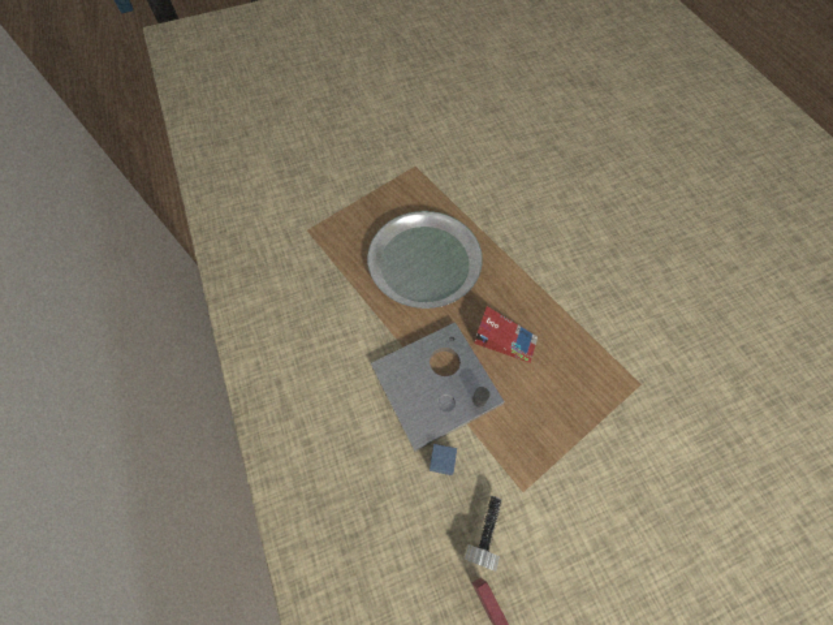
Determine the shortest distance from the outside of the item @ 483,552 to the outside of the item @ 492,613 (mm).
12 millimetres
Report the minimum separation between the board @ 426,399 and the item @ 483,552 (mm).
89 millimetres
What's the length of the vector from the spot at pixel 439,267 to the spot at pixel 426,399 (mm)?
211 millimetres
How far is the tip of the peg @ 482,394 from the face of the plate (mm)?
29 millimetres
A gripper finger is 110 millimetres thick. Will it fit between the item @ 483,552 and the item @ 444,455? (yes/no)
no
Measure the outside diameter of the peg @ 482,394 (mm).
19 millimetres
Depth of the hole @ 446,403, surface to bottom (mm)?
6 millimetres
